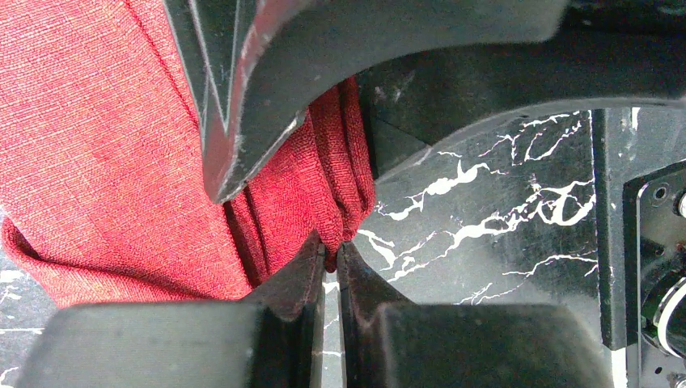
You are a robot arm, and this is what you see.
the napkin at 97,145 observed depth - 14.7 cm
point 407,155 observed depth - 12.8 cm
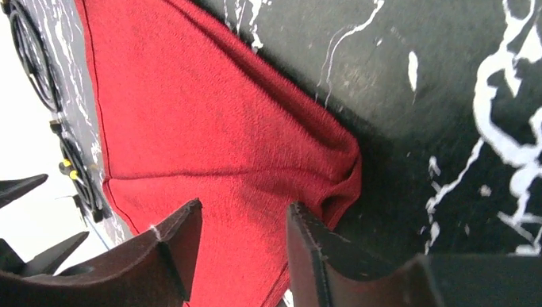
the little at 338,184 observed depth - 12.6 cm
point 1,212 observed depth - 62.3 cm
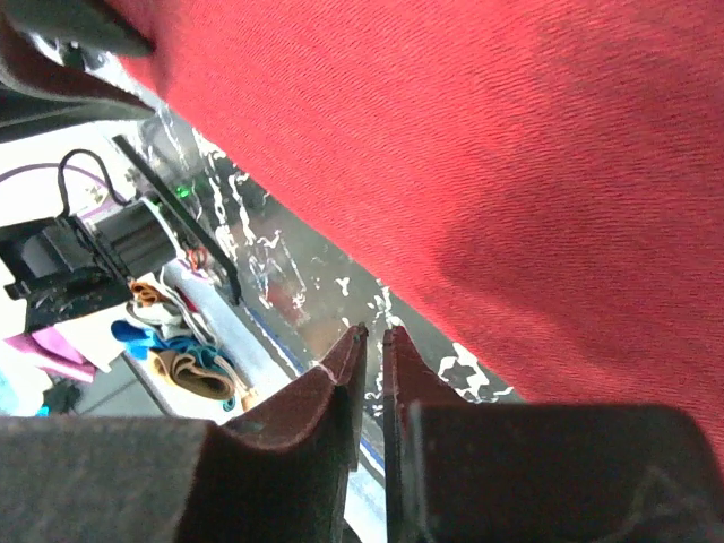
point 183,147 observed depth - 33.6 cm
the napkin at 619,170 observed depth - 9.4 cm
